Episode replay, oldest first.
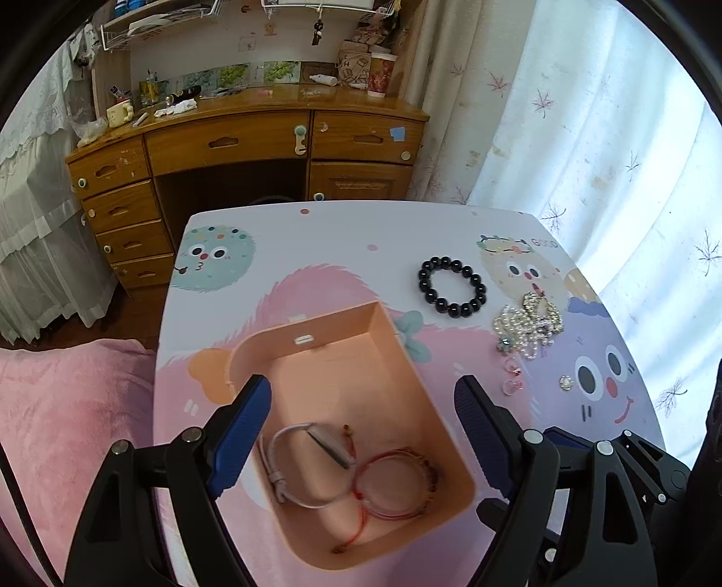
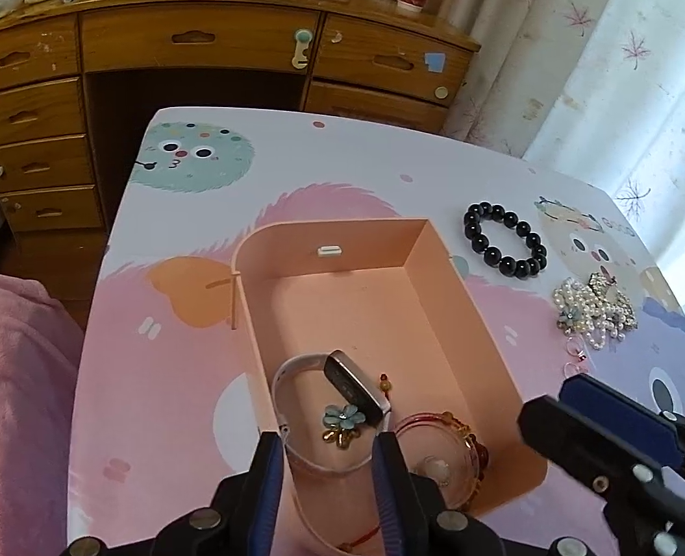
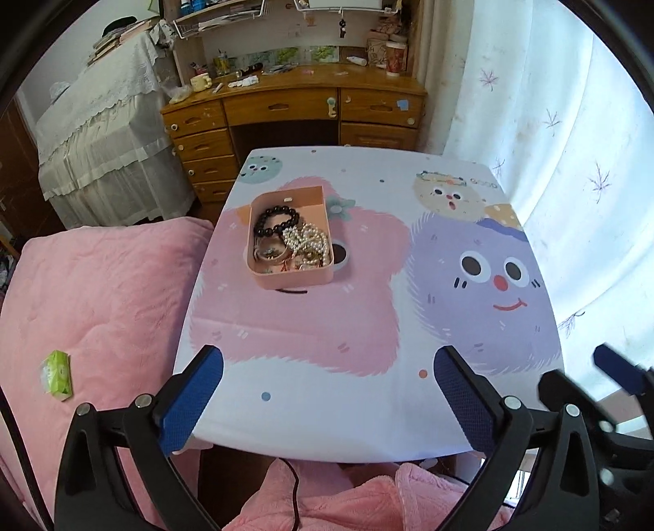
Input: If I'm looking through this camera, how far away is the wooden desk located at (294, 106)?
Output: 85.4 cm.
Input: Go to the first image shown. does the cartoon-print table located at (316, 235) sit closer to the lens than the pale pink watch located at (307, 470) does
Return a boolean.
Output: False
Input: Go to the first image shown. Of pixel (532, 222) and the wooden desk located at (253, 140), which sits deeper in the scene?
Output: The wooden desk located at (253, 140).
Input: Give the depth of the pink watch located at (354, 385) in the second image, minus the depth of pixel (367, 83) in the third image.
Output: -55.8 cm.
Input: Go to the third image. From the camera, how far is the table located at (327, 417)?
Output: 28.9 cm.
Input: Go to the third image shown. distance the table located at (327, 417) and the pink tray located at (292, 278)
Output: 20.0 cm.
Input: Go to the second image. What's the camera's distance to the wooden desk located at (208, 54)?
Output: 70.6 cm.
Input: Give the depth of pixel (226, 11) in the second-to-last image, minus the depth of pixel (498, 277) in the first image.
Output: 28.6 cm.
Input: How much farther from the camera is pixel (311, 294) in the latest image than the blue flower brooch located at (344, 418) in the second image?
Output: 18.2 cm.
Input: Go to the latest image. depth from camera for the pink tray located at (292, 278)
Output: 36.3 cm.
